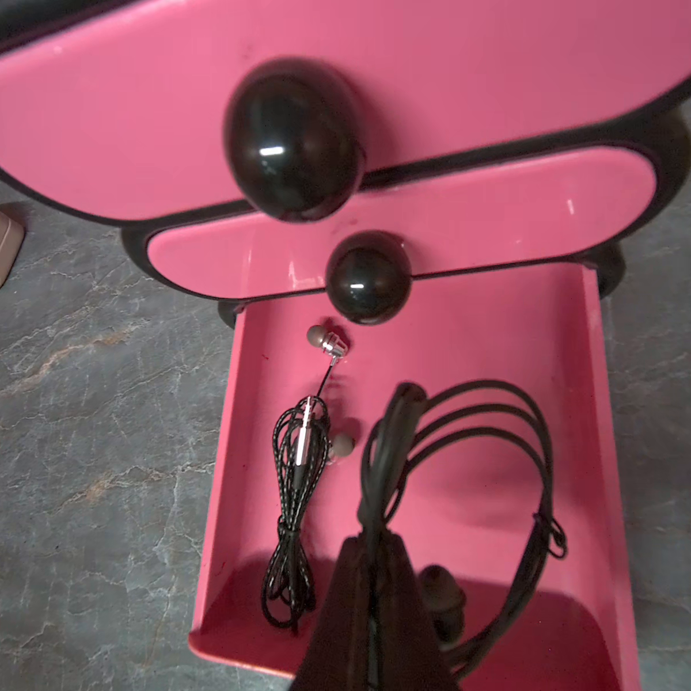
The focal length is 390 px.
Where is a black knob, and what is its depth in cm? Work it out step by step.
Location: (289, 137)
Edges: (225, 153), (357, 128)
Span in the image = sqrt((357 - 225)^2 + (153 - 128)^2) = 134 px
Physical span: about 2.8 cm
Distance from the camera = focal length * physical span / span in the image = 390 * 2.8 / 134 = 8.1 cm
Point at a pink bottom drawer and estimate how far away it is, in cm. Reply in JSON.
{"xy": [511, 325], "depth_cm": 19.8}
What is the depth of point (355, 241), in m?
0.129
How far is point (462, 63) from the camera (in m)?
0.080
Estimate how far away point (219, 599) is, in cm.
18.1
